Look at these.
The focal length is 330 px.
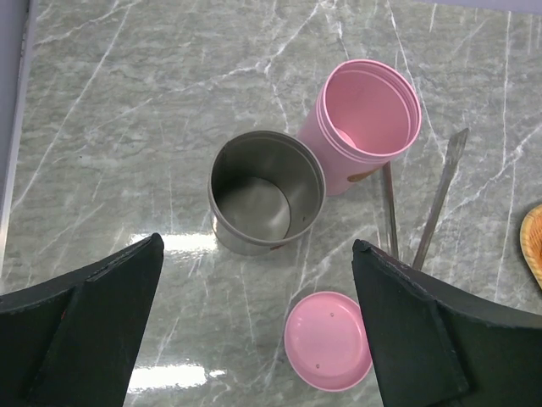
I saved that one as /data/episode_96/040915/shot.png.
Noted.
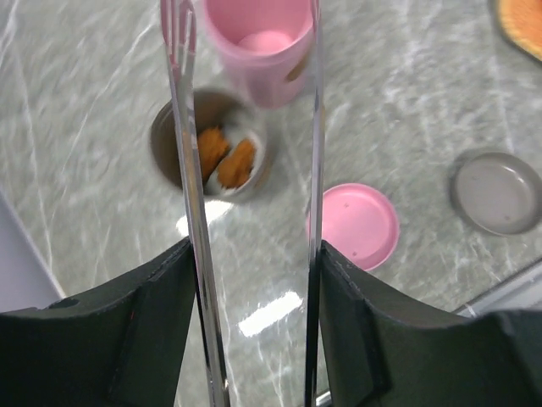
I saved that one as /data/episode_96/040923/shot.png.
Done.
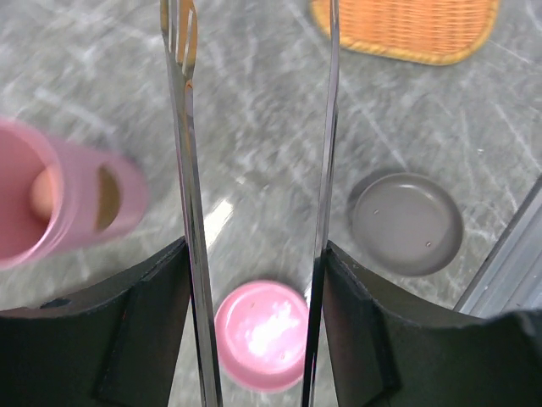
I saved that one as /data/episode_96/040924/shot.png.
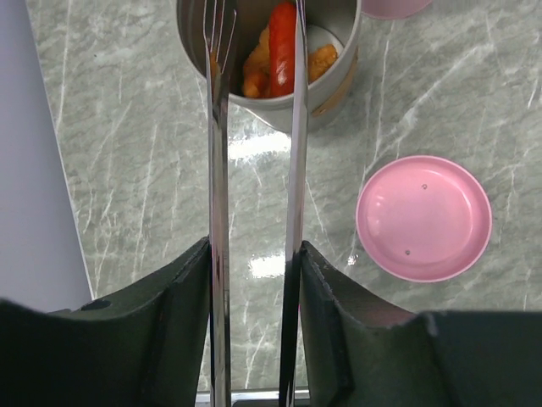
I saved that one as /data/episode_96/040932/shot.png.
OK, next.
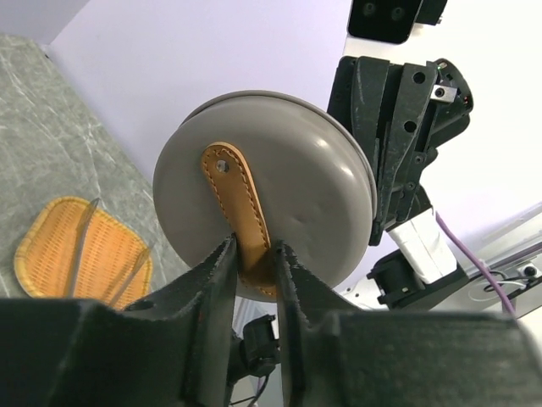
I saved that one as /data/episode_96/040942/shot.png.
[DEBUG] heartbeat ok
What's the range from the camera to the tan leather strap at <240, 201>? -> approximately 13.6 cm
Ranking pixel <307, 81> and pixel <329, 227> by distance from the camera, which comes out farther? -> pixel <307, 81>
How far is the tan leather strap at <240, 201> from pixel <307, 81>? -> approximately 65.6 cm
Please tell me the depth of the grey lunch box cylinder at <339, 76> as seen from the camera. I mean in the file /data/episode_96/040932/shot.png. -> approximately 20.7 cm
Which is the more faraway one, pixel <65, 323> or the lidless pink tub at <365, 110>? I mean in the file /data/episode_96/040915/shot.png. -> the lidless pink tub at <365, 110>
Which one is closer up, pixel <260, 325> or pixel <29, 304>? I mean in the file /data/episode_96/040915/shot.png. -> pixel <29, 304>
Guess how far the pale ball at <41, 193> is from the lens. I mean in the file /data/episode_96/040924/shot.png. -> approximately 32.4 cm
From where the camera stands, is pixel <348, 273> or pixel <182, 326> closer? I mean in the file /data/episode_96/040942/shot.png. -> pixel <182, 326>
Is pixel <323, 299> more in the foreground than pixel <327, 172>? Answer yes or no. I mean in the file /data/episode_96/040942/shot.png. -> yes
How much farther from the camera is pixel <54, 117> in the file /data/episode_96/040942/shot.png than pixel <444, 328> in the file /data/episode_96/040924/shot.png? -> 58.8 cm
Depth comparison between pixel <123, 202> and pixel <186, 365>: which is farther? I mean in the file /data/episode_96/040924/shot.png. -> pixel <186, 365>
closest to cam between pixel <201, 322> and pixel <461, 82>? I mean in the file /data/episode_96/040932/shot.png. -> pixel <201, 322>
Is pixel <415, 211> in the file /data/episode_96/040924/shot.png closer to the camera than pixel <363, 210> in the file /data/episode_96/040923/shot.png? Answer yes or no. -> yes
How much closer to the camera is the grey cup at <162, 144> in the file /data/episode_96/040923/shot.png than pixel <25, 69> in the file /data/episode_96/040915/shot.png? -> 13.1 cm
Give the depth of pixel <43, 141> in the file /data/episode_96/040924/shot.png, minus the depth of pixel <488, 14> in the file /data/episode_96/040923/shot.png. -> -21.4 cm
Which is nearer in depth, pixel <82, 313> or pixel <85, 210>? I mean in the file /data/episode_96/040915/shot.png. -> pixel <82, 313>
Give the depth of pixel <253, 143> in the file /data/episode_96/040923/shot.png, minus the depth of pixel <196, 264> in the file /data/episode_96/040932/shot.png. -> 31.9 cm
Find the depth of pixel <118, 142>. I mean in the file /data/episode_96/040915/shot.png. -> approximately 43.6 cm
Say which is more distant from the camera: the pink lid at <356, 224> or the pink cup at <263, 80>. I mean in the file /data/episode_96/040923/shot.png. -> the pink lid
